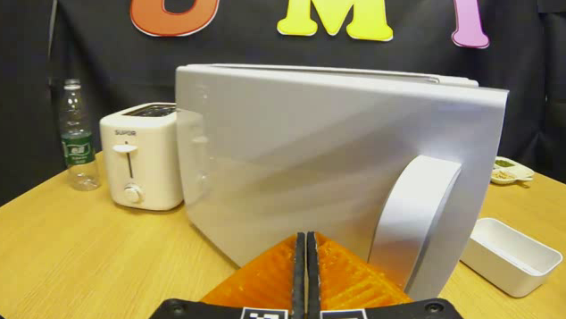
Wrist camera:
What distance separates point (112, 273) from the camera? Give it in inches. Estimated at 10.4 in.
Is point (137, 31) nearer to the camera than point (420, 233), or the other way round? Point (420, 233) is closer.
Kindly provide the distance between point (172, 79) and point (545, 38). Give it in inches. About 54.3 in, straight-line.
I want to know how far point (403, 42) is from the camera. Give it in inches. Estimated at 28.4 in.
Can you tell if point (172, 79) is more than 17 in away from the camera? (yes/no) Yes
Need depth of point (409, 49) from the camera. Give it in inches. 28.7 in from the camera.
